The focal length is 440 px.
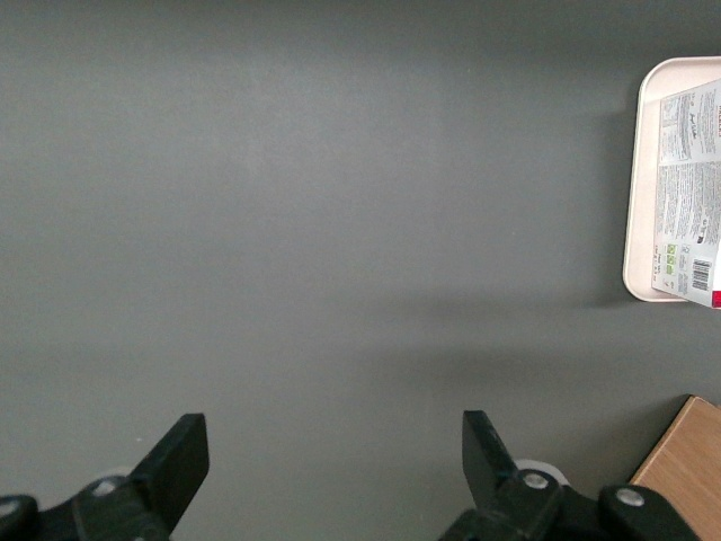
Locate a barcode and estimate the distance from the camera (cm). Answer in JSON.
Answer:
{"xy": [701, 275], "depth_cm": 43.1}

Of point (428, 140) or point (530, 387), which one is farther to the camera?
point (530, 387)

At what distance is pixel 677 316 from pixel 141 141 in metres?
0.67

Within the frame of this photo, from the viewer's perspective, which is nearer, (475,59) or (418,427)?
(475,59)

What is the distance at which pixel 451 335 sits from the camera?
1.746ft

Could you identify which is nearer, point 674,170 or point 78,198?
point 674,170

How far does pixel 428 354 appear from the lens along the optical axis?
537 mm

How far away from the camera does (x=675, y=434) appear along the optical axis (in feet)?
1.73

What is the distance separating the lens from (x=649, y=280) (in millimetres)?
510

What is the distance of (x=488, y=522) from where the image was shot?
8.3 cm

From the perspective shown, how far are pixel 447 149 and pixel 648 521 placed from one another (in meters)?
0.45

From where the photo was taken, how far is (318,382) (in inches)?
21.62

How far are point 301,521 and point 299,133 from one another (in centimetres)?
50.0

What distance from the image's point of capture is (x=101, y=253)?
0.53 m

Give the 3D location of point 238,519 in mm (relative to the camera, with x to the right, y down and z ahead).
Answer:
(-170, 329, 589)

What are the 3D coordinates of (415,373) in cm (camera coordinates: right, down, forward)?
(6.4, 12.1, 54.2)

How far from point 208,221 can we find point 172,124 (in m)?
0.12

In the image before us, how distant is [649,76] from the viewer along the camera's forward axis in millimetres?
467
